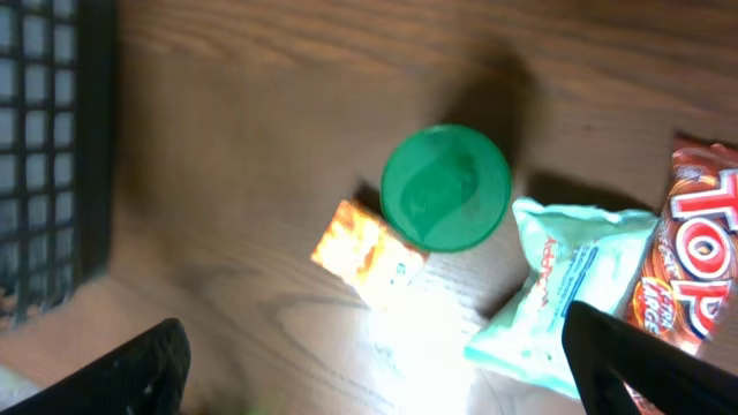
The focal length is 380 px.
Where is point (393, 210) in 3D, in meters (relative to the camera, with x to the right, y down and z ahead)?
(0.015, 0.002, 0.196)

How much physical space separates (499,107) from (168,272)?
349mm

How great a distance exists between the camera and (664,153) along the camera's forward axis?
0.725 feet

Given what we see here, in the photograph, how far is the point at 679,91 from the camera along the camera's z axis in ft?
0.703

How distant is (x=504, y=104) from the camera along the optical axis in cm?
24.9

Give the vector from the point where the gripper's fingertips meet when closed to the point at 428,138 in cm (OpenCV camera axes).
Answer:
(3.2, -6.9, 9.4)

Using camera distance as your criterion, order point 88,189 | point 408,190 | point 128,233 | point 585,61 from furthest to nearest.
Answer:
point 128,233
point 88,189
point 585,61
point 408,190

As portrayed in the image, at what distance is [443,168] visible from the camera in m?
0.185

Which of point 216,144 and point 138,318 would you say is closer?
point 216,144

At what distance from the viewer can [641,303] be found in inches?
8.52

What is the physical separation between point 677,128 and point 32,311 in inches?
20.94

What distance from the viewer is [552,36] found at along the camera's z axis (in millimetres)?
234

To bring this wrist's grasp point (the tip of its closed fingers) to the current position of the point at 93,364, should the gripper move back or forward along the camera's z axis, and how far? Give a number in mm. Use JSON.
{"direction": "back", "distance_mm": 25}

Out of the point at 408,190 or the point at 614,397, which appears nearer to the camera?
the point at 614,397

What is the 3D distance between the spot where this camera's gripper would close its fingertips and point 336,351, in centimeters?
24.7

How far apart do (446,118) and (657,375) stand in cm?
21.9

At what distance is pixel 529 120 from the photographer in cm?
24.4

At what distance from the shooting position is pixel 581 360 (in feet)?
0.283

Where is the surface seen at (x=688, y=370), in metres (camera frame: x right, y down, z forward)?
(0.055, 0.028, 0.063)

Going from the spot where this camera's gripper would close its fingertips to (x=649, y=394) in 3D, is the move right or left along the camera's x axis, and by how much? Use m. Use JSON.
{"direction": "right", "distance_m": 0.051}

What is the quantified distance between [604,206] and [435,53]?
0.494 feet

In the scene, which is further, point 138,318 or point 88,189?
point 138,318

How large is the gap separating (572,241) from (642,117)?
87mm

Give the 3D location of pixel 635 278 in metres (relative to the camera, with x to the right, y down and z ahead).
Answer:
(0.157, 0.042, 0.216)

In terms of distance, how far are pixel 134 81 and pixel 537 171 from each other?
0.376m

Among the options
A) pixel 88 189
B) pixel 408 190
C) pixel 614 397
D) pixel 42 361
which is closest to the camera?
pixel 614 397

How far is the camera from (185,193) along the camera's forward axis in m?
0.362
